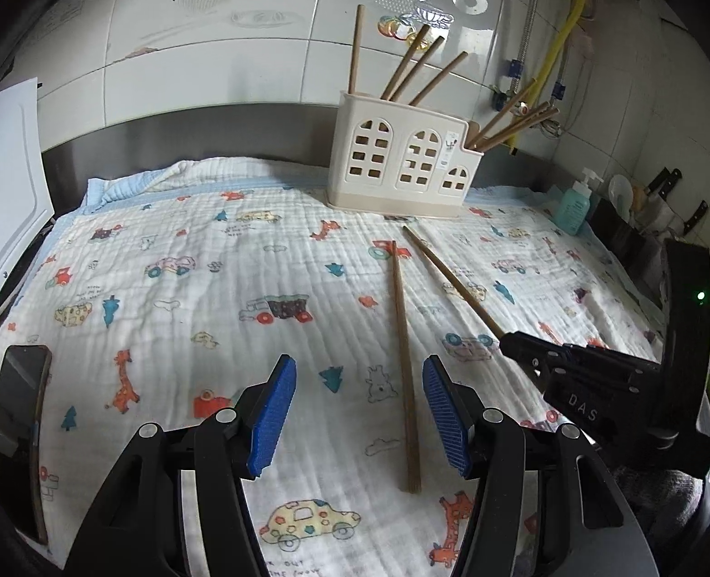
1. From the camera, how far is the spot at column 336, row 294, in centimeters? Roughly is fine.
Estimated at 23 cm.
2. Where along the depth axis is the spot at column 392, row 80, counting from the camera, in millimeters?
230 mm.
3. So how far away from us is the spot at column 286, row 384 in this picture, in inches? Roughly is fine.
4 in.
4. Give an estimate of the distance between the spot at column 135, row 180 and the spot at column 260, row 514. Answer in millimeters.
Around 438 mm.
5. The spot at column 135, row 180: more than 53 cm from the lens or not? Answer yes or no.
no
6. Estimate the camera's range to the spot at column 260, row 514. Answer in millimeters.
101 mm, roughly.
